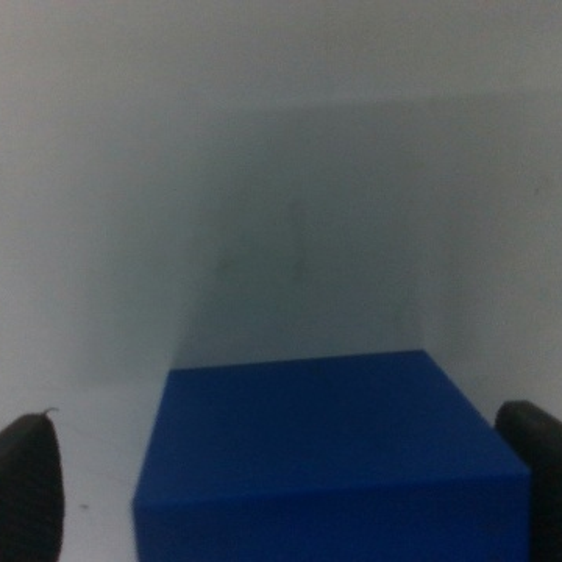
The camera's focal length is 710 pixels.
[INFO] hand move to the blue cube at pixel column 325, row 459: Right: 0.7 centimeters, then up: 1.0 centimeters, then back: 1.3 centimeters
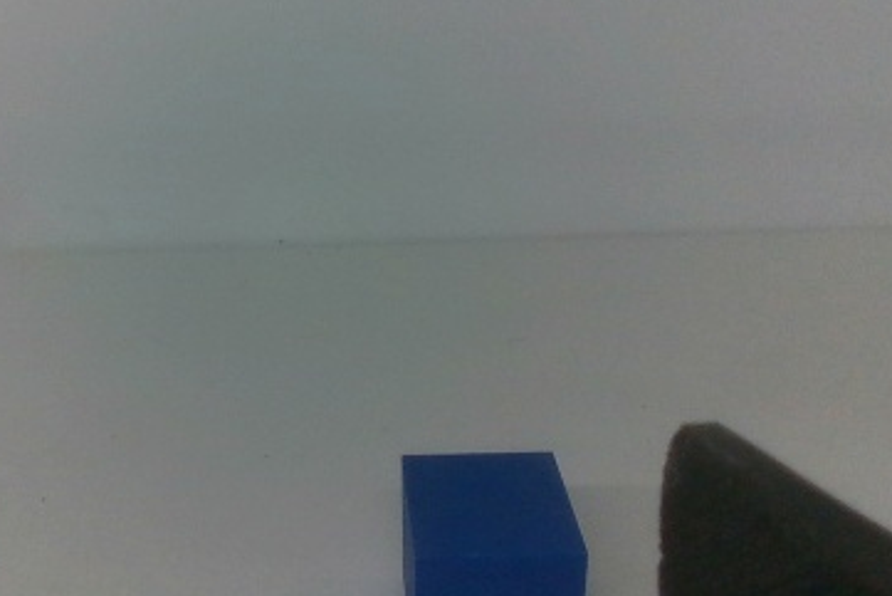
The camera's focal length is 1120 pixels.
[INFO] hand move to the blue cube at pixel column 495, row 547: Right: 5.6 centimeters, then down: 12.6 centimeters, then forward: 16.5 centimeters
